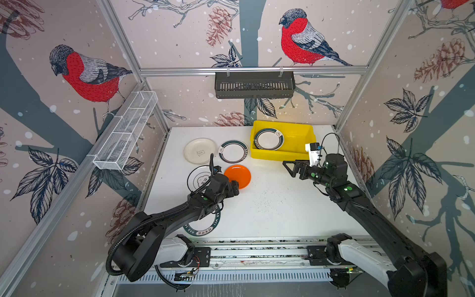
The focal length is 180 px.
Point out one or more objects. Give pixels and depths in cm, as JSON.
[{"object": "small green rimmed plate", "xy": [232, 151], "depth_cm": 111.0}]
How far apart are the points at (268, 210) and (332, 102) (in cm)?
78.5
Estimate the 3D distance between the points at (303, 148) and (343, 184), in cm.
18.5
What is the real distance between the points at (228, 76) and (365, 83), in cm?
76.4
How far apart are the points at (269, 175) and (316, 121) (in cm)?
55.9
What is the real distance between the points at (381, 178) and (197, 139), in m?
1.030
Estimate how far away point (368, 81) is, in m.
0.993
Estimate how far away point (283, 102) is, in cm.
116.7
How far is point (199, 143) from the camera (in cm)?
114.8
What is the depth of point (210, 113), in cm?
121.7
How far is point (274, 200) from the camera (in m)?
0.910
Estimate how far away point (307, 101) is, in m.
1.157
